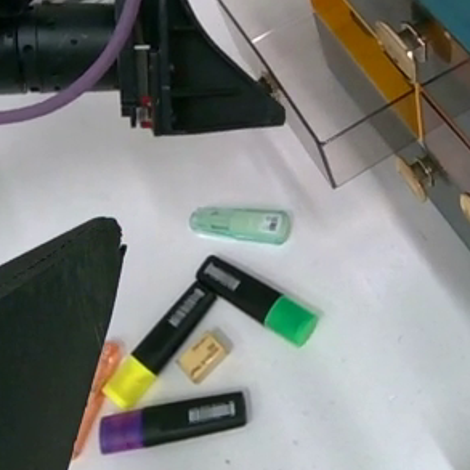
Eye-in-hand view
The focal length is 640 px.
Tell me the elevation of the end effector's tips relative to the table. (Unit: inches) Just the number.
13.1

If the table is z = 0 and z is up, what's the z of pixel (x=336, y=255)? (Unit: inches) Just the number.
0.0

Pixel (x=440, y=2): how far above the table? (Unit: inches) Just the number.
9.2

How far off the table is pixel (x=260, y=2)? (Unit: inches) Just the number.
1.0

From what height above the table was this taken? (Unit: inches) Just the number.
18.4

